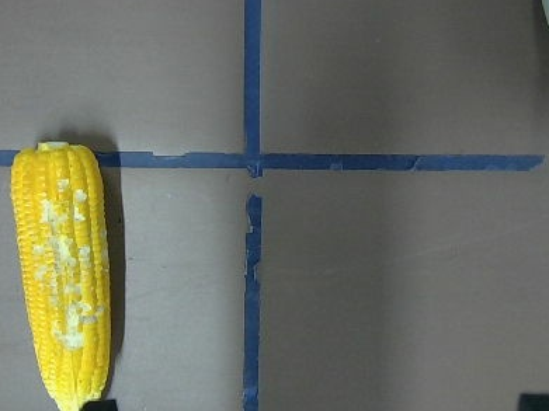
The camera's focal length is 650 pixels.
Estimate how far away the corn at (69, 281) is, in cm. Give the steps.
Physical span ≈ 4.8 cm
Edges: (24, 288), (107, 277)
Span in the image = √((107 − 24)² + (288 − 277)²) = 84 px
Distance from the camera = focal length × physical span ÷ span in the image = 650 × 4.8 ÷ 84 = 37.1 cm
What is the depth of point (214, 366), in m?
0.432
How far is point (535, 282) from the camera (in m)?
0.427
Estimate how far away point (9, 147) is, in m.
0.404
